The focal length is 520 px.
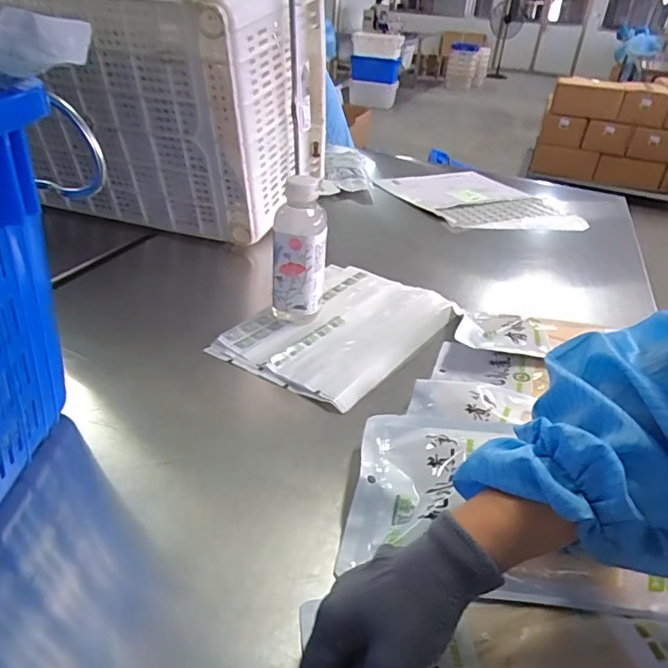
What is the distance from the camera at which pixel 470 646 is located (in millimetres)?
329

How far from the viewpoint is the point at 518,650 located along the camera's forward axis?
12.89 inches

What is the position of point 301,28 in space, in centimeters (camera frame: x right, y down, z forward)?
(-4.9, -46.0, 77.7)

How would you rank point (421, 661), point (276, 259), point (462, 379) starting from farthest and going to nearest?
point (276, 259) → point (462, 379) → point (421, 661)

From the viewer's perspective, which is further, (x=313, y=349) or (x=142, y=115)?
(x=142, y=115)

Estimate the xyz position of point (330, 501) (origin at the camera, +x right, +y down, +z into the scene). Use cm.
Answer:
(-0.3, 14.7, 45.3)

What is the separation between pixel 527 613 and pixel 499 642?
0.110 ft

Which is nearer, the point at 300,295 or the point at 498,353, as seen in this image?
the point at 498,353

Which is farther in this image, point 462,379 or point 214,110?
point 214,110

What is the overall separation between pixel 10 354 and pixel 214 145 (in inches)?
18.54

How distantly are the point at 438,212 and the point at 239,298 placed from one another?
1.540 feet

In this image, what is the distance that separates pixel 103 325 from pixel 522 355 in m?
0.64

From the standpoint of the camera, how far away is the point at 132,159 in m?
0.81

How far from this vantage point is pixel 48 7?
670 mm

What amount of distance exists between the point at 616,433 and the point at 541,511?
60 mm

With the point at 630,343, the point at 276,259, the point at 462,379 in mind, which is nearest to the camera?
the point at 630,343

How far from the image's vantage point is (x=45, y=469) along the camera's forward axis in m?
0.47

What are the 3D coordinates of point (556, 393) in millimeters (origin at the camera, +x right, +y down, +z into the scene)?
(140, 37, 326)

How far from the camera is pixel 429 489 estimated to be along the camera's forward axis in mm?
432

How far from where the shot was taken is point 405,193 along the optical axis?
118.3 centimetres

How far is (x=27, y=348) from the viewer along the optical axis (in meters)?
0.41

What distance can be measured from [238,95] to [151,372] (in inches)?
19.17

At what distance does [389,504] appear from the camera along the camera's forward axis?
425mm
